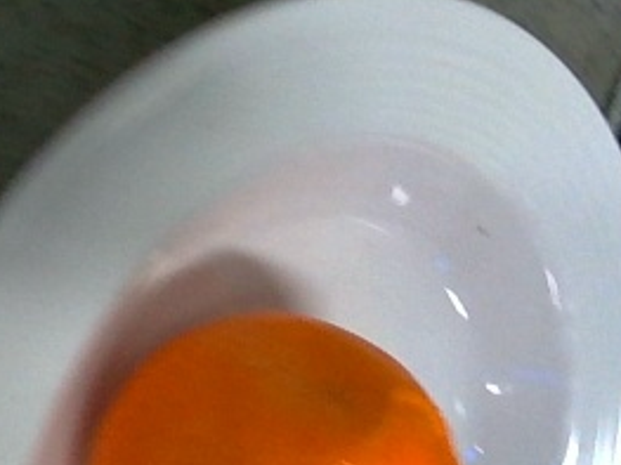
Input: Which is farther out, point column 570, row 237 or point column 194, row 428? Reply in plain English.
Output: I think point column 570, row 237.
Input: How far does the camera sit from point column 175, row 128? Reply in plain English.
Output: That's 147 millimeters.
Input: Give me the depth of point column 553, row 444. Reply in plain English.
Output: Roughly 257 millimeters from the viewpoint.
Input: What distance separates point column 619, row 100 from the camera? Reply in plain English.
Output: Looks like 275 millimeters.
